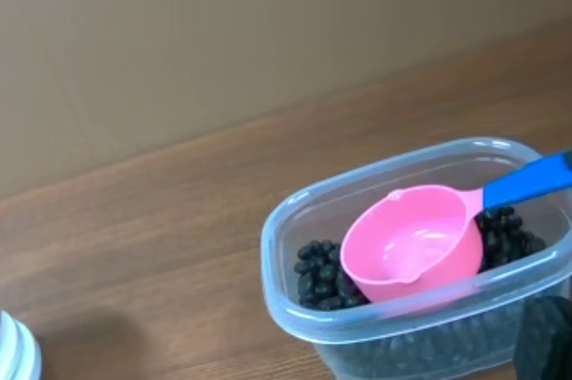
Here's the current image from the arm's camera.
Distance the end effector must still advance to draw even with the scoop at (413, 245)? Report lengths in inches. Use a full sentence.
The fingertips would draw even with the scoop at (413, 245) after a forward move of 7.0 in.

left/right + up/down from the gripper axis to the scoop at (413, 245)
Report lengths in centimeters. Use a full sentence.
The alignment correction needed for the scoop at (413, 245) in the gripper's frame is 8.1 cm to the right and 12.1 cm down.

